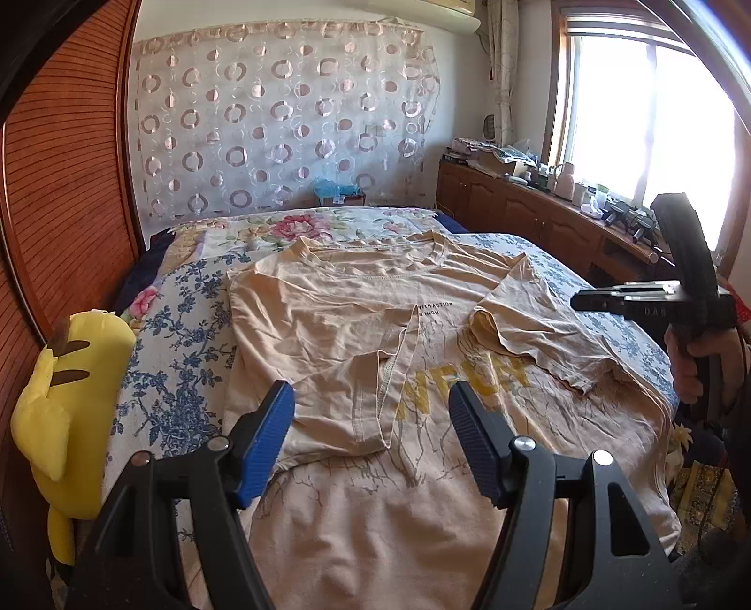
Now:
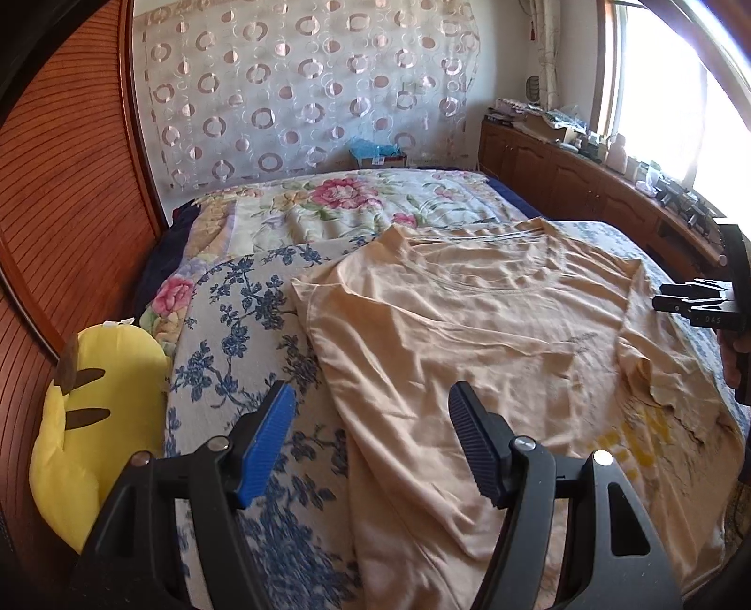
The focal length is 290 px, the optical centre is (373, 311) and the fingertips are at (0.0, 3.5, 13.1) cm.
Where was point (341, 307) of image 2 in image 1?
[252, 283]
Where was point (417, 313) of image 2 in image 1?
[299, 285]
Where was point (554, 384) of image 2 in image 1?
[391, 329]
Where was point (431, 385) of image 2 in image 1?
[295, 323]
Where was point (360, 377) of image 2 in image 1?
[251, 315]
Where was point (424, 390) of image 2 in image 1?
[290, 326]
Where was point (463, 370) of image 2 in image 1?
[318, 315]
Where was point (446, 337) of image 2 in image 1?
[313, 299]
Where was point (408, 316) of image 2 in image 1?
[290, 286]
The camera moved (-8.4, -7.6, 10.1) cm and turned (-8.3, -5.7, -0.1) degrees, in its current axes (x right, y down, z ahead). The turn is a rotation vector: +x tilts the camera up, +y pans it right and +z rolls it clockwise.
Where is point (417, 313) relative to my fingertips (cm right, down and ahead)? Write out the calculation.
In image 1: (299, 285)
Lens distortion: small
Without the rotation = (299, 285) rotated by (8.3, 5.7, 0.1) degrees = (328, 243)
Parallax in x = 328 − 417 = -89 px
Pixels from centre = 328 − 373 = -45 px
Depth = (focal length × move right − pixels from centre × move ahead) ÷ parallax = (290 × (-8.4) − (-45) × 10.1) ÷ (-89) = (-2436 − (-454.5)) ÷ (-89) = -1981.5 ÷ (-89) = 22.3 cm
Right of the camera = (x − centre x) × depth ÷ focal length = (417 − 373) × 22.3 ÷ 290 = 3.4 cm
Down from the camera = (y − centre y) × depth ÷ focal length = (313 − 311) × 22.3 ÷ 290 = 0.2 cm
Offset = (right, down, depth) − fingertips = (3.4, 0.2, 22.3) − (0.0, 3.5, 13.1) = (3.4, -3.3, 9.2) cm
Between the fingers? no
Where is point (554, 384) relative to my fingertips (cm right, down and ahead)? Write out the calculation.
In image 1: (391, 329)
Lens distortion: too large to triangulate
Estimated depth ≈ 17.4 cm
Right of the camera ≈ 13.0 cm
Down from the camera ≈ 5.2 cm
Offset = (right, down, depth) − fingertips = (13.0, 5.2, 17.4) − (0.0, 3.5, 13.1) = (13.0, 1.7, 4.3) cm
Between the fingers? no
